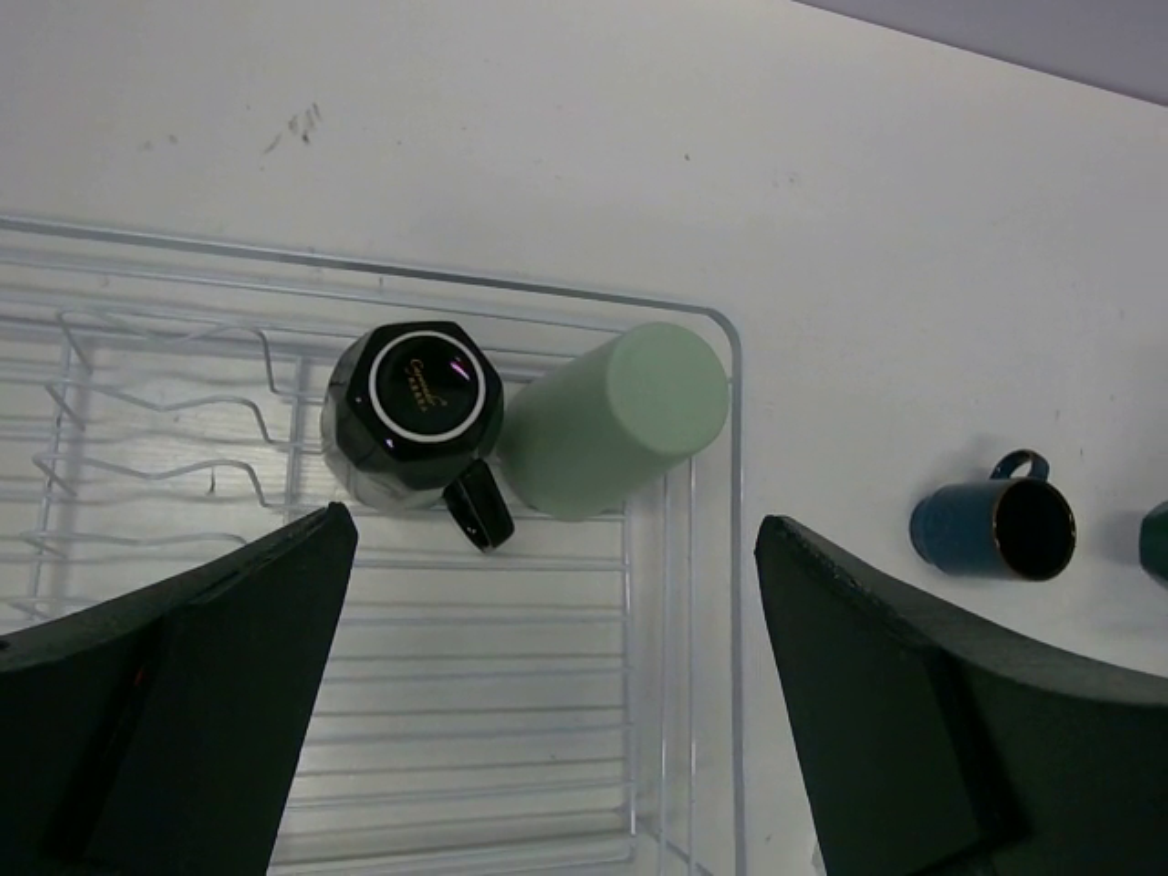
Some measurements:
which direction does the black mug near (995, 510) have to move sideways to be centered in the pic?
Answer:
left
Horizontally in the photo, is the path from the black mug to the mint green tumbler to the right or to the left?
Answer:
left
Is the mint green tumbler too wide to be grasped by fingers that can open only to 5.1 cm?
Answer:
yep
